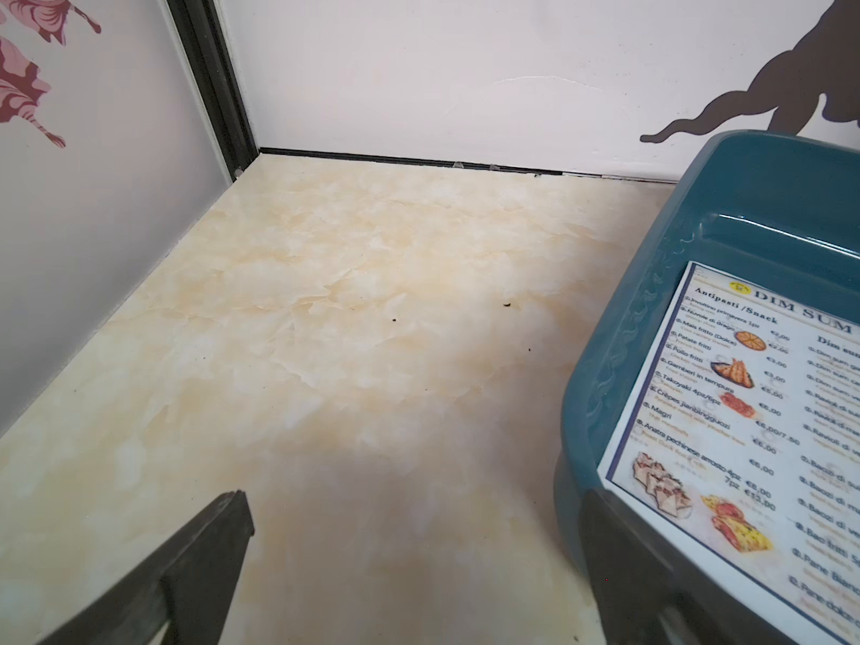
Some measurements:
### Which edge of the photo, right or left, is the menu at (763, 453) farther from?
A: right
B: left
B

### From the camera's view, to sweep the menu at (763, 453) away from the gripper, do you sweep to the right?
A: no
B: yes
B

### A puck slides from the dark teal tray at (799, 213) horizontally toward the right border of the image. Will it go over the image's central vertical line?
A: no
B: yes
A

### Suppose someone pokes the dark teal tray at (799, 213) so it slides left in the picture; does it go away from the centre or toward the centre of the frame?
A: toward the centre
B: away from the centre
A

